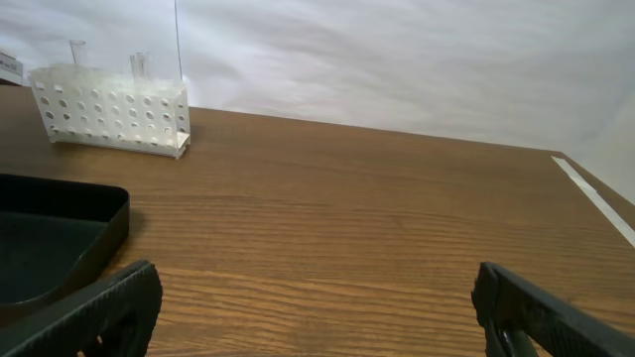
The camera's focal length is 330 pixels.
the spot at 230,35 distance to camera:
54.3 cm
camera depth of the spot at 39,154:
41.8 cm
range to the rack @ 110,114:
42.0 cm
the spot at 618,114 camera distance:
61.8 cm
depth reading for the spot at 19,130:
45.9 cm
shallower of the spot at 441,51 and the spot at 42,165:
the spot at 42,165
